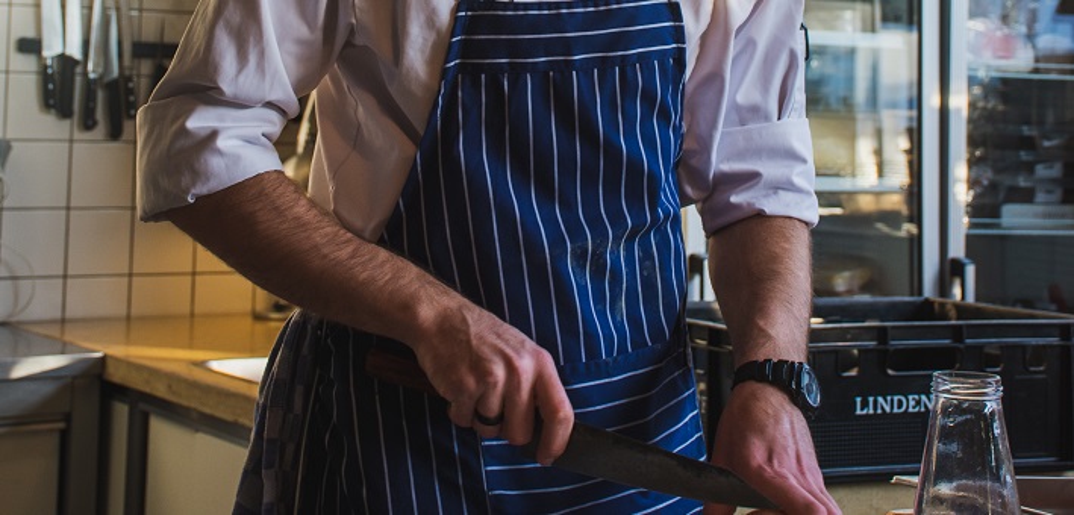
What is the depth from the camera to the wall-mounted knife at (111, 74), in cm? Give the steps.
Edges: (109, 8), (115, 140)
Physical size parallel to the image plane ≈ 27.8 cm
Size in pixels = √((115 − 109)² + (140 − 8)²) = 132 px
Focal length ≈ 1270 px
Depth = focal length × physical size / size in pixels = 1270 × 27.8 / 132 = 267.5 cm
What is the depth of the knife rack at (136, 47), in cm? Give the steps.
Edges: (15, 45), (175, 51)
Physical size parallel to the image plane ≈ 33.9 cm
Size in pixels = √((175 − 15)² + (51 − 45)²) = 160 px
Depth = focal length × physical size / size in pixels = 1270 × 33.9 / 160 = 269.1 cm
